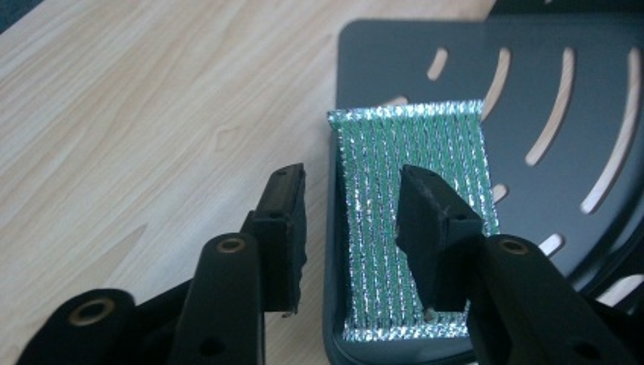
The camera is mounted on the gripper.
distance camera the spot at pixel (503, 198)
Reply in plain English. Answer: About 7.7 inches.
Given the spot at pixel (457, 236) and the spot at pixel (623, 123), return the one closer to the camera. Reply in plain English. Answer: Looks like the spot at pixel (457, 236).
Let me know the depth of the dark fan-shaped tray @ (547, 69). Reply in plain English. Answer: It's about 8.4 inches away.
what depth is the spot at pixel (114, 285) at
Reply in plain English. Answer: Its depth is about 7.8 inches.
